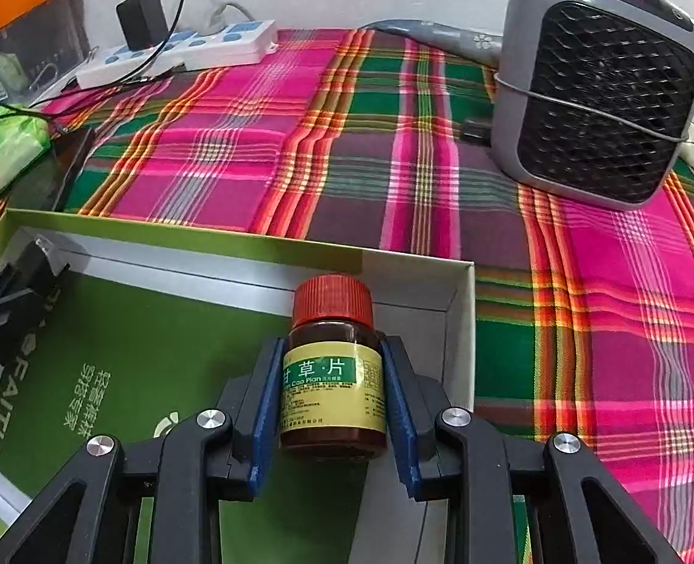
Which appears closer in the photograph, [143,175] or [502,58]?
[502,58]

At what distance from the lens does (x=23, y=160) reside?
0.214m

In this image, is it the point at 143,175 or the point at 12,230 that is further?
the point at 143,175

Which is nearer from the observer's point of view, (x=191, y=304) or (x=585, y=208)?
(x=191, y=304)

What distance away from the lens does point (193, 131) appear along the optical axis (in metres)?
0.236

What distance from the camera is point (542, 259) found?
16.9 centimetres

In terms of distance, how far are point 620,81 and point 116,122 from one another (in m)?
0.370

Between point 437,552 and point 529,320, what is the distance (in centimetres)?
10.4

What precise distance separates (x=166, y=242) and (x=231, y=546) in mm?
123

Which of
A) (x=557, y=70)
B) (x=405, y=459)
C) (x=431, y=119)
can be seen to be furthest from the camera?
(x=431, y=119)

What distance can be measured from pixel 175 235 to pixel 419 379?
10.8 cm

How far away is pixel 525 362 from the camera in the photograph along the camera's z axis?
0.142m

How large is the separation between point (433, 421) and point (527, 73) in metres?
0.159

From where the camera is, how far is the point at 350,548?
105 millimetres

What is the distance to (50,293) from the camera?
15.4 cm

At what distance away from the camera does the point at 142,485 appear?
64 mm

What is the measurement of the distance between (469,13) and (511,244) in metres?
0.322

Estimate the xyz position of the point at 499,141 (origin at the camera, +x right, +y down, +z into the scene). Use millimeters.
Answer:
(86, -77, 185)

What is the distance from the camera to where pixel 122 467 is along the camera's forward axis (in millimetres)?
63

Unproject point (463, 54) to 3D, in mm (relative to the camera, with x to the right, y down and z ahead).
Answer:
(116, -216, 299)

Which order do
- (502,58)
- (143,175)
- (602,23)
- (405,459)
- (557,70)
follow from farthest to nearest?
(143,175)
(502,58)
(557,70)
(602,23)
(405,459)

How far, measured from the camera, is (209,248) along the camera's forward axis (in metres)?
0.142

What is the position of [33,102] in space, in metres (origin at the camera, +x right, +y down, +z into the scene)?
(-0.459, -0.254, 0.353)
